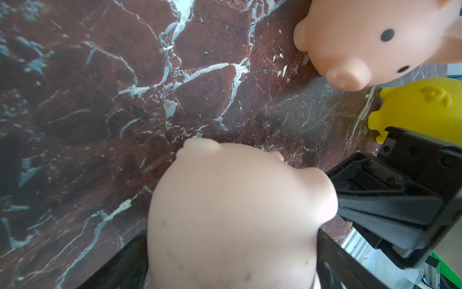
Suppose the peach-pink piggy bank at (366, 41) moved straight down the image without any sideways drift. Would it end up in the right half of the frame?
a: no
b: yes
b: yes

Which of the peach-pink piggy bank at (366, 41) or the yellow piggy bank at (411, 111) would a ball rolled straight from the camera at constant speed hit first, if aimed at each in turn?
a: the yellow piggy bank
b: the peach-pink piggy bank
b: the peach-pink piggy bank

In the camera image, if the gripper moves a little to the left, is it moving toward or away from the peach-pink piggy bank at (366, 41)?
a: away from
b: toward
a: away from

